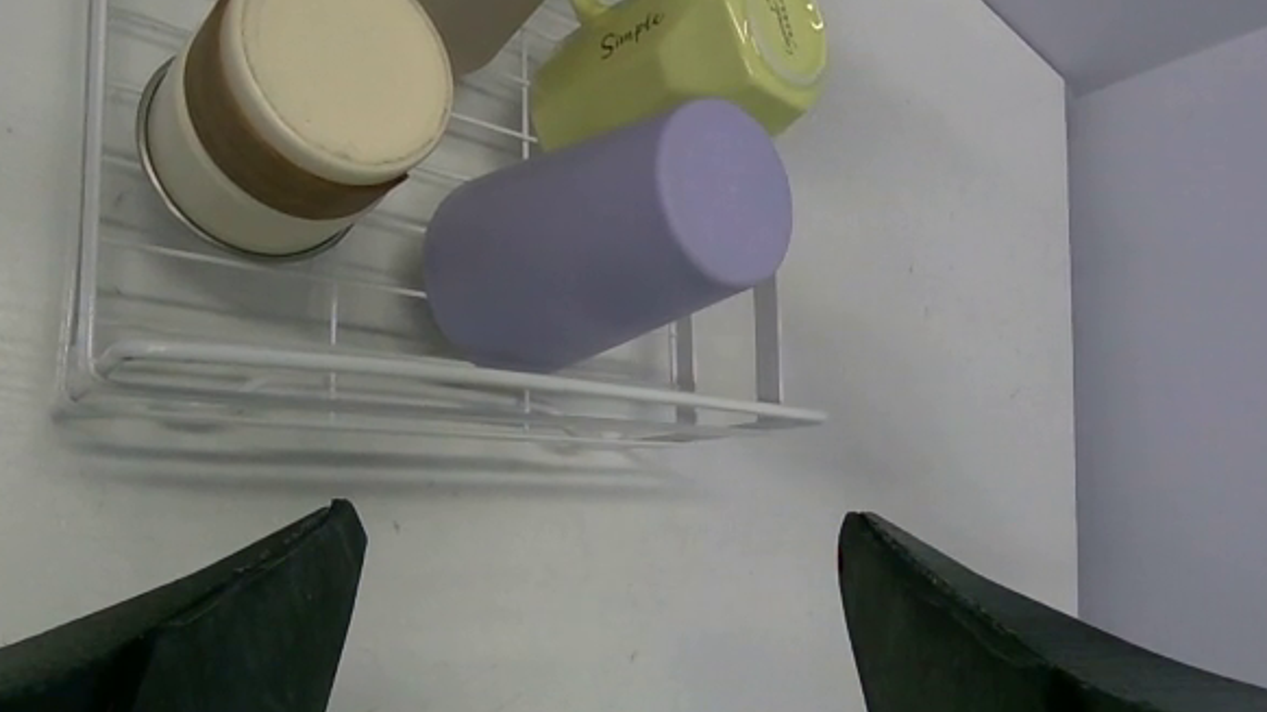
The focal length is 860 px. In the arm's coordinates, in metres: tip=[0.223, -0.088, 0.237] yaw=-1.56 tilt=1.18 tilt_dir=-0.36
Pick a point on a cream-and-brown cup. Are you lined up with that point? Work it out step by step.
Cream-and-brown cup: at (308, 92)
Going straight down, the gripper lands at: (217, 536)
Error right in the picture ≈ -0.023 m (measured in the arm's xy plane; from this camera angle, the point appears right of the landing spot)
Error up in the picture ≈ 0.115 m
Picture right, in the arm's axes = (cos(yaw), sin(yaw)) = (cos(-1.56), sin(-1.56)) = (0.011, -1.000)
Picture up, in the arm's axes = (-sin(yaw), cos(yaw)) = (1.000, 0.011)
Move = error right × picture right + error up × picture up = -0.023 × (0.011, -1.000) + 0.115 × (1.000, 0.011) = (0.115, 0.024) m
Goal = tip + move = (0.223, -0.088) + (0.115, 0.024) = (0.338, -0.064) m
Length of the move = √(0.115² + 0.024²) = 0.117 m
Lined up (within 0.02 m)? 0.117 ≥ 0.02, so no
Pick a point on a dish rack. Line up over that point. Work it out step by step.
Dish rack: at (336, 369)
Going straight down, the gripper lands at: (217, 536)
Error right in the picture ≈ -0.013 m (measured in the arm's xy plane; from this camera angle, the point appears right of the landing spot)
Error up in the picture ≈ 0.040 m
Picture right, in the arm's axes = (cos(yaw), sin(yaw)) = (cos(-1.56), sin(-1.56)) = (0.011, -1.000)
Picture up, in the arm's axes = (-sin(yaw), cos(yaw)) = (1.000, 0.011)
Move = error right × picture right + error up × picture up = -0.013 × (0.011, -1.000) + 0.040 × (1.000, 0.011) = (0.040, 0.013) m
Goal = tip + move = (0.223, -0.088) + (0.040, 0.013) = (0.263, -0.075) m
Length of the move = √(0.040² + 0.013²) = 0.042 m
Lined up before the move (within 0.02 m)? 0.042 ≥ 0.02, so no
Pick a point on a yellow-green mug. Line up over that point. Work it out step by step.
Yellow-green mug: at (728, 27)
Going straight down, the gripper lands at: (217, 536)
Error right in the picture ≈ 0.112 m
Error up in the picture ≈ 0.182 m
Picture right, in the arm's axes = (cos(yaw), sin(yaw)) = (cos(-1.56), sin(-1.56)) = (0.011, -1.000)
Picture up, in the arm's axes = (-sin(yaw), cos(yaw)) = (1.000, 0.011)
Move = error right × picture right + error up × picture up = 0.112 × (0.011, -1.000) + 0.182 × (1.000, 0.011) = (0.183, -0.110) m
Goal = tip + move = (0.223, -0.088) + (0.183, -0.110) = (0.406, -0.198) m
Length of the move = √(0.183² + (-0.110)²) = 0.214 m
Lined up before the move (within 0.02 m)? 0.214 ≥ 0.02, so no
